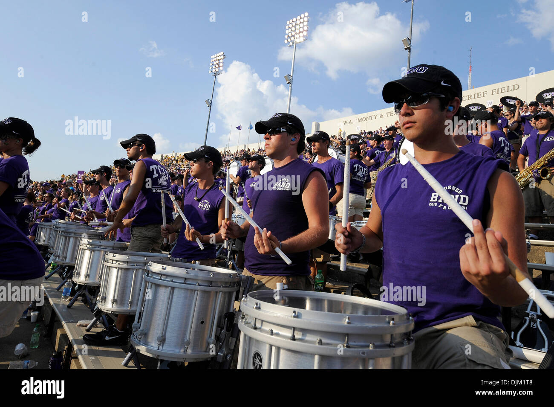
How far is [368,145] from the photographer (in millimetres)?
17453

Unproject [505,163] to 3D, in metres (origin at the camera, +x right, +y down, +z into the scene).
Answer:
(1.08, -0.19, 1.82)

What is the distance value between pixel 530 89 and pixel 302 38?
54.9 feet

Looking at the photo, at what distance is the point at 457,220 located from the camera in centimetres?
179

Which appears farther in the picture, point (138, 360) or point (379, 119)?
point (379, 119)

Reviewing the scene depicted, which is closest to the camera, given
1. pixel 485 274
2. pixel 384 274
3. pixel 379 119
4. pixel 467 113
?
pixel 485 274

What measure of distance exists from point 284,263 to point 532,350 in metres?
1.75

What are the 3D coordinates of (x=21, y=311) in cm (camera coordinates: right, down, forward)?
(-211, 89, 318)

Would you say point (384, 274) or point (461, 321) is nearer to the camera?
point (461, 321)

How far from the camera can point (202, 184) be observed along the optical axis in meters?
5.09

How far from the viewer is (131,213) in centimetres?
564

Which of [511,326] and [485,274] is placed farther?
[511,326]

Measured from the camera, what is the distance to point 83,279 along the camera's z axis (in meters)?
5.64

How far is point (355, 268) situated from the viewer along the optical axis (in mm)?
6328

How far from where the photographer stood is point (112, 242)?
5.73m

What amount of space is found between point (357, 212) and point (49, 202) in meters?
13.0

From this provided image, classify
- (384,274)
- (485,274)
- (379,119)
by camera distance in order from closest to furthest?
(485,274) → (384,274) → (379,119)

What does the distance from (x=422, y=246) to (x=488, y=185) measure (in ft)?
1.34

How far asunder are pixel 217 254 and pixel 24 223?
4.03 metres

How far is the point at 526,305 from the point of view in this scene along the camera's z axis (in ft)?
13.4

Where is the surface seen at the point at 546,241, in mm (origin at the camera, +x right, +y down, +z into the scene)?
(4166, 582, 5941)

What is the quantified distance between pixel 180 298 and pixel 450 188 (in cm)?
220

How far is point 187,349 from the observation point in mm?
3059
